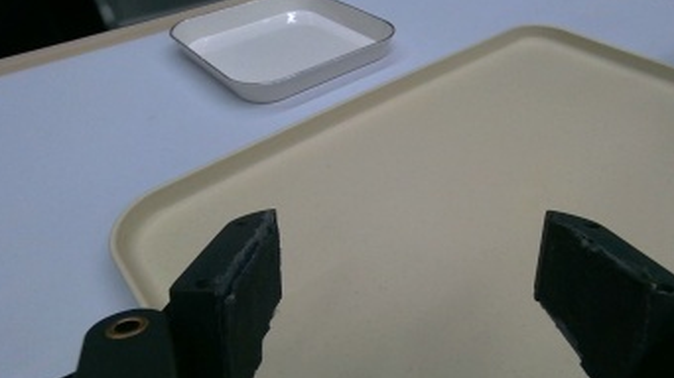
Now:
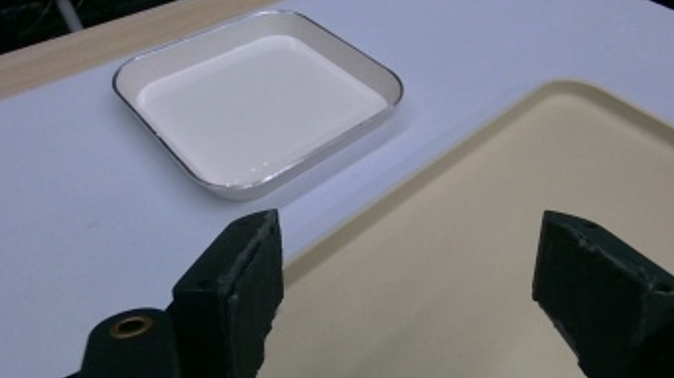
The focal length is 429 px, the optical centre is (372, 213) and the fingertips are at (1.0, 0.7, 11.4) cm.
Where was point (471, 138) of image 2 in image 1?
[447, 58]
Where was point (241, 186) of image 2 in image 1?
[264, 82]
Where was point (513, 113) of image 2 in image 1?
[486, 45]
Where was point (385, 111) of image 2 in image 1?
[375, 44]
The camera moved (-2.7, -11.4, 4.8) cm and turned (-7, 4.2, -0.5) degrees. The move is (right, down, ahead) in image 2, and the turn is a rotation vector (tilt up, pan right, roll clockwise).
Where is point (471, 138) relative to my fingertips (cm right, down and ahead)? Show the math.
Match in image 1: (447, 58)
Lens distortion: small
With the camera's turn undone = (447, 58) rotated by (7, -4.2, 0.5) degrees = (420, -2)
Disparity in y = -2 - 138 = -140 px
Pixels from centre = -2 - 213 = -215 px
Depth = (focal length * move down - pixels from centre * move ahead) / disparity = (429 * (-11.4) - (-215) * 4.8) / (-140) = (-4890.6 - (-1032)) / (-140) = -3858.6 / (-140) = 27.6 cm
Right of the camera = (x - centre x) * depth / focal length = (471 - 372) * 27.6 / 429 = 6.4 cm
Down from the camera = (y - centre y) * depth / focal length = (138 - 213) * 27.6 / 429 = -4.8 cm
Offset = (right, down, depth) - fingertips = (6.4, -4.8, 27.6) - (1.0, 0.7, 11.4) = (5.4, -5.5, 16.2) cm
If I closed now, would that point be between the fingertips? no
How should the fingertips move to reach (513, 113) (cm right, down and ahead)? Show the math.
Match in image 1: (486, 45)
Lens distortion: small
With the camera's turn undone = (486, 45) rotated by (7, -4.2, 0.5) degrees = (460, -14)
Disparity in y = -14 - 113 = -127 px
Pixels from centre = -14 - 213 = -227 px
Depth = (focal length * move down - pixels from centre * move ahead) / disparity = (429 * (-11.4) - (-227) * 4.8) / (-127) = (-4890.6 - (-1089.6)) / (-127) = -3801 / (-127) = 29.9 cm
Right of the camera = (x - centre x) * depth / focal length = (513 - 372) * 29.9 / 429 = 9.8 cm
Down from the camera = (y - centre y) * depth / focal length = (113 - 213) * 29.9 / 429 = -7.0 cm
Offset = (right, down, depth) - fingertips = (9.8, -7.0, 29.9) - (1.0, 0.7, 11.4) = (8.8, -7.7, 18.5) cm
If I closed now, would that point be between the fingertips? no
